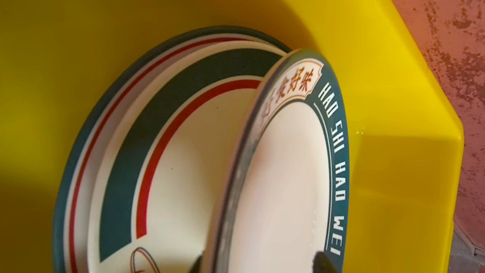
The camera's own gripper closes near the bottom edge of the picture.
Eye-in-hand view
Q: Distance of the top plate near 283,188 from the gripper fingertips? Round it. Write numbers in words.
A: five centimetres
